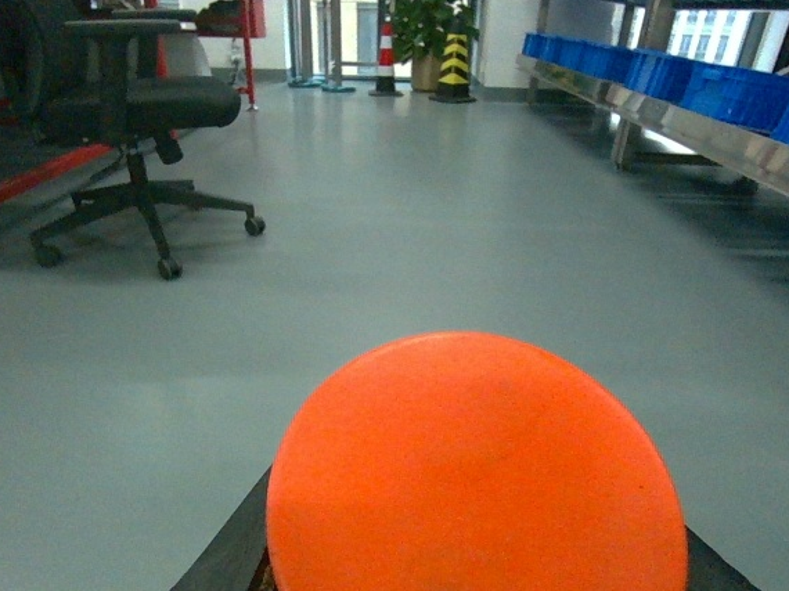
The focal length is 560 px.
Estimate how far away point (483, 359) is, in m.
0.066
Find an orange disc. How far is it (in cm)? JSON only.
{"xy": [472, 505], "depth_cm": 6.3}
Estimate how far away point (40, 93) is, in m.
1.300
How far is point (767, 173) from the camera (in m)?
1.397
